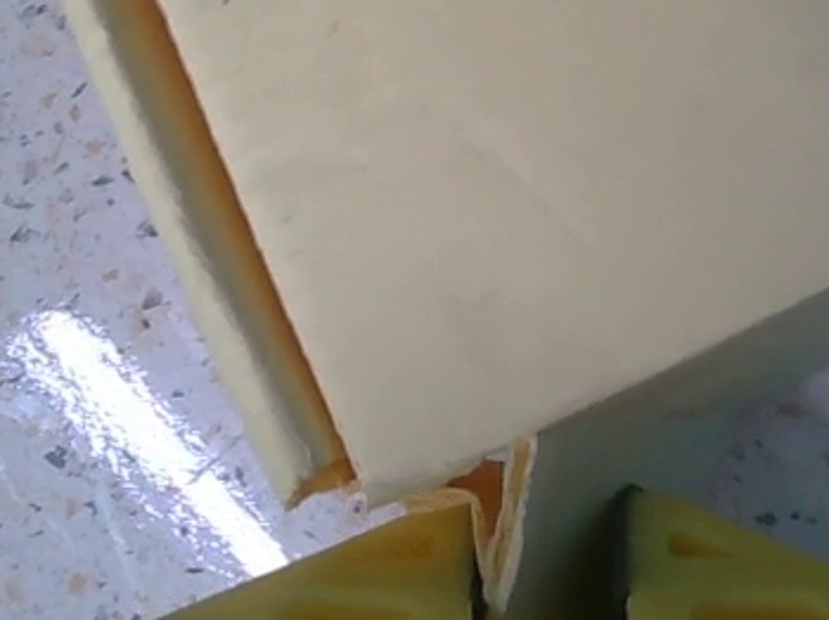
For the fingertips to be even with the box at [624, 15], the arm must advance 0.011 m.
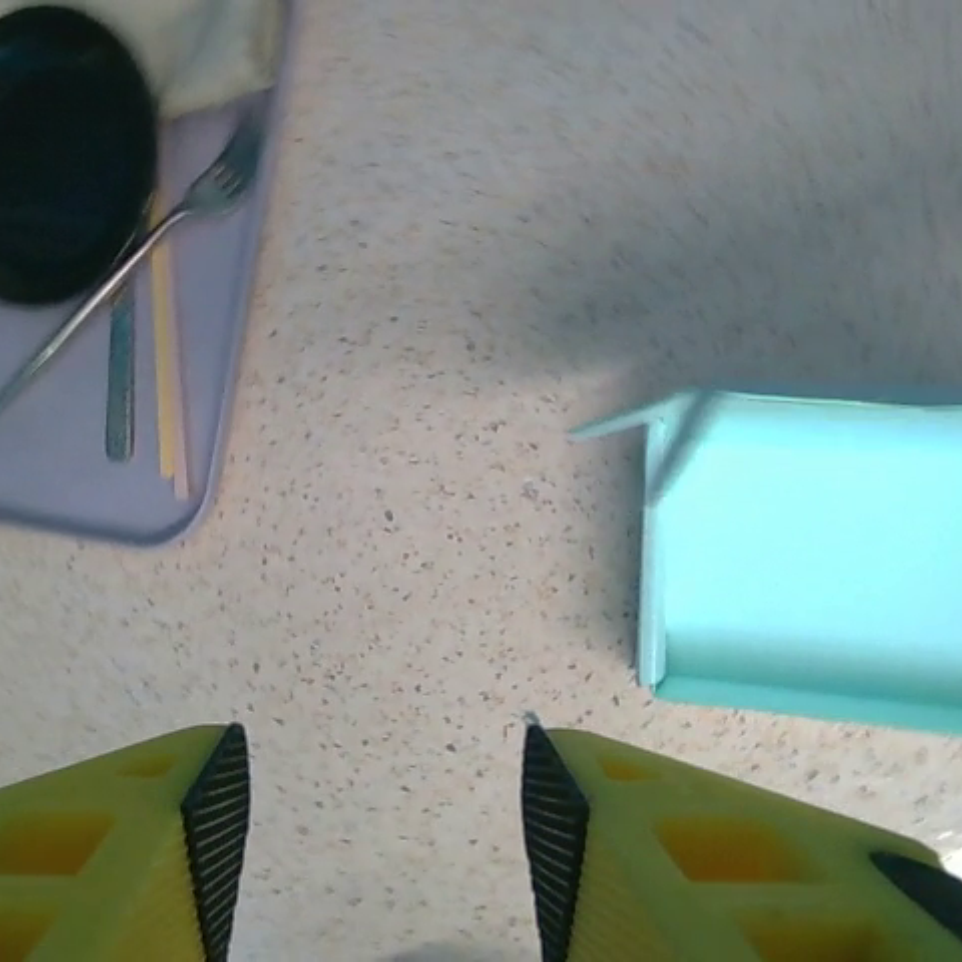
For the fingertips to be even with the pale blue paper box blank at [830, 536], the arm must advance 0.200 m.
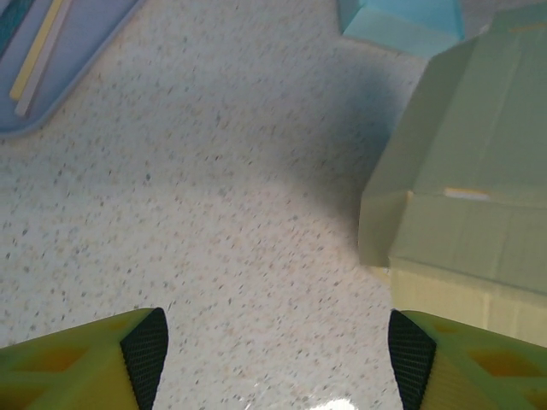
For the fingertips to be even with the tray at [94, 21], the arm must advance 0.254 m.
